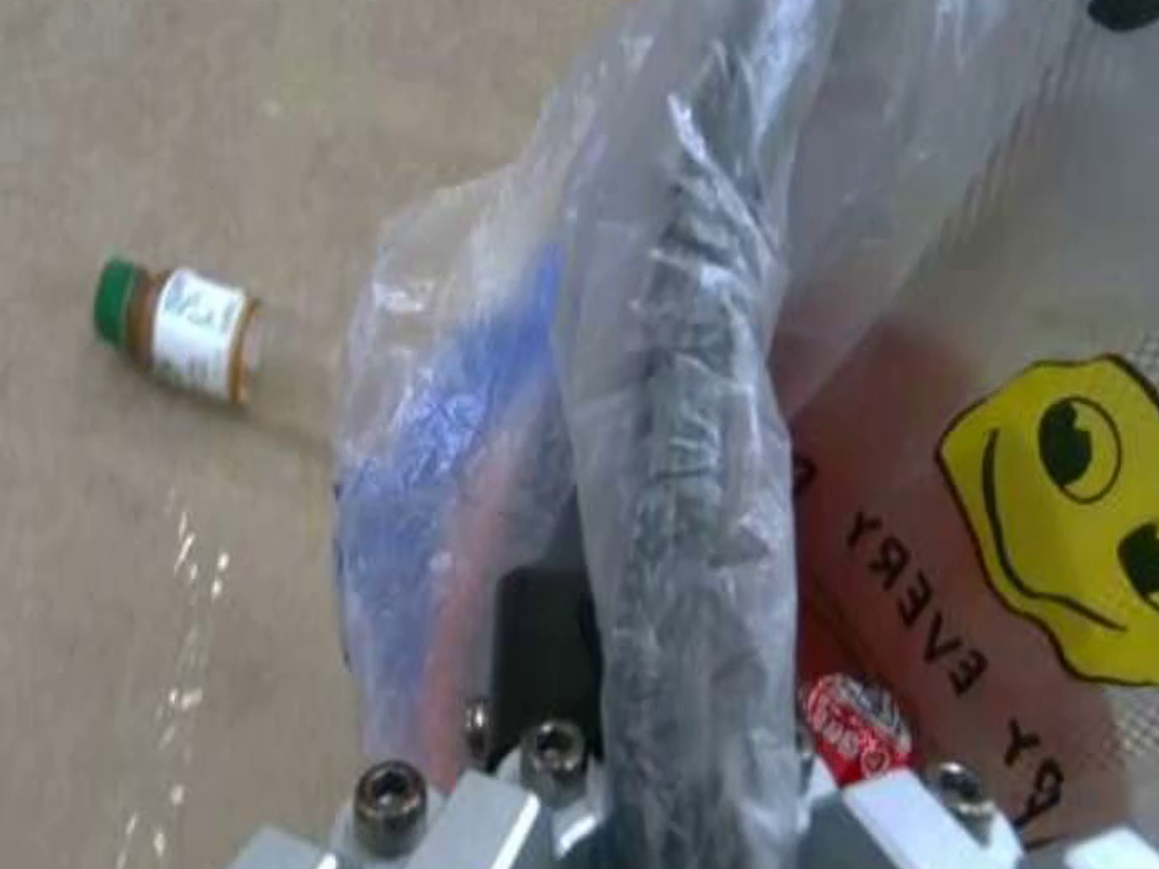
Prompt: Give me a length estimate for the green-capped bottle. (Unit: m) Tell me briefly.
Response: About 0.098 m.

